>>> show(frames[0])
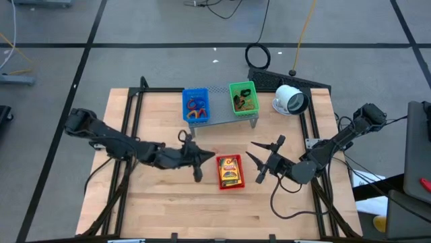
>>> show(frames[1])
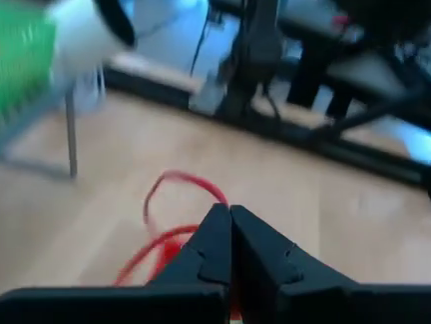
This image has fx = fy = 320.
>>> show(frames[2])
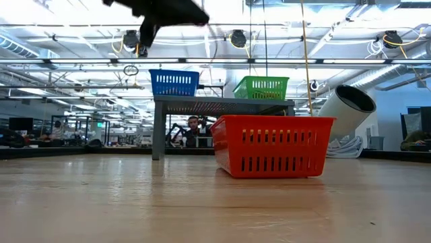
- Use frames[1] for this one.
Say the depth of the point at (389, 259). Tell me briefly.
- Somewhere near 41.5 centimeters.
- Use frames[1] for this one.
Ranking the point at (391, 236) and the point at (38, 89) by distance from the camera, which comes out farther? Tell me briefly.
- Farther: the point at (391, 236)
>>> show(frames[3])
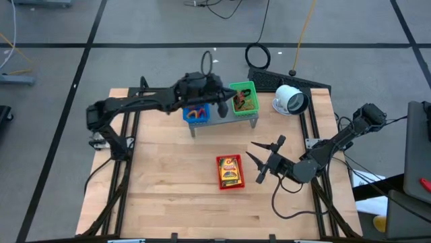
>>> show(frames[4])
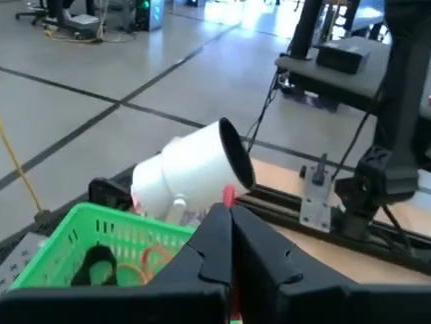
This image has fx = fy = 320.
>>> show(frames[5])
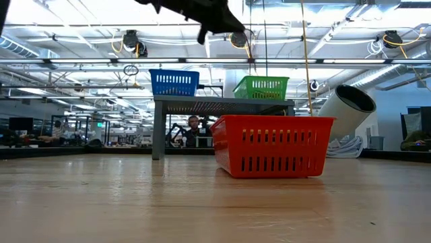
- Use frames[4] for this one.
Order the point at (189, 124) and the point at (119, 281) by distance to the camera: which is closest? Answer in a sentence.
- It's the point at (119, 281).
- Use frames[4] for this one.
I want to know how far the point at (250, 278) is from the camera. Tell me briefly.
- 7.8 centimeters from the camera.
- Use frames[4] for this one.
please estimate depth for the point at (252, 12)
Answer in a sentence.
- It's roughly 536.8 centimeters from the lens.
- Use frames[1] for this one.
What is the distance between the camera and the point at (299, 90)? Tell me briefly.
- Approximately 85.7 centimeters.
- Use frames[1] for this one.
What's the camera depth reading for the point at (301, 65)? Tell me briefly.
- 82.6 centimeters from the camera.
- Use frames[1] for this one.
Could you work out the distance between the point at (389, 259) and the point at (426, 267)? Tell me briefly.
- Approximately 4.9 centimeters.
